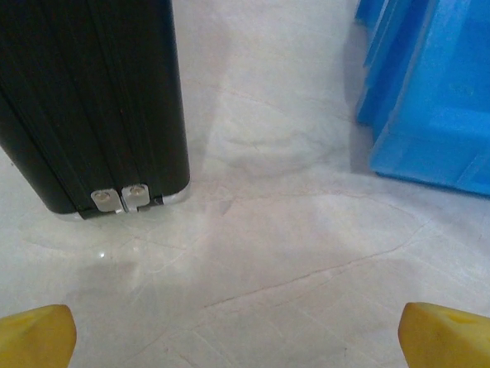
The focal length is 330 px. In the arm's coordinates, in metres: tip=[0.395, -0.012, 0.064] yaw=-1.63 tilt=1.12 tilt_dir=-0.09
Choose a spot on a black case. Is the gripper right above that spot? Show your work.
Black case: pixel (77, 90)
Going straight down, the gripper lands at: (229, 358)
Error right in the image ≈ -0.048 m
Error up in the image ≈ 0.054 m
Image right, in the arm's axes = (cos(yaw), sin(yaw)) = (cos(-1.63), sin(-1.63)) = (-0.059, -0.998)
Image up, in the arm's axes = (-sin(yaw), cos(yaw)) = (0.998, -0.059)
Move = error right × image right + error up × image up = -0.048 × (-0.059, -0.998) + 0.054 × (0.998, -0.059) = (0.057, 0.045) m
Target = tip + move = (0.395, -0.012) + (0.057, 0.045) = (0.452, 0.033) m
Length of the move = √(0.057² + 0.045²) = 0.073 m
Lined up (within 0.02 m)? 0.073 ≥ 0.02, so no
